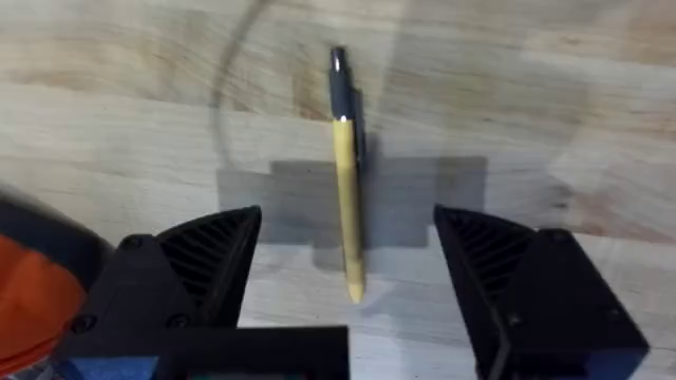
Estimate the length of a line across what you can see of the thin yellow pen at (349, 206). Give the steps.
Real span ~ 14.4 cm
Edge pixels: (339, 47), (356, 302)
Span in the image = sqrt((356 - 339)**2 + (302 - 47)**2) = 256 px
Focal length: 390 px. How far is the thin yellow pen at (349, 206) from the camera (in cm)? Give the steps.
Depth = focal length * real span / span in the image = 390 * 14.4 / 256 = 21.9 cm
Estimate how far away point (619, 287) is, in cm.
22.3
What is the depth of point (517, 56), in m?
0.181
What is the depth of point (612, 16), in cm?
17.2
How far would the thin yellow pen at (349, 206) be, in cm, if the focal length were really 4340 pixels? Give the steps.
Depth = focal length * real span / span in the image = 4340 * 14.4 / 256 = 244.1 cm
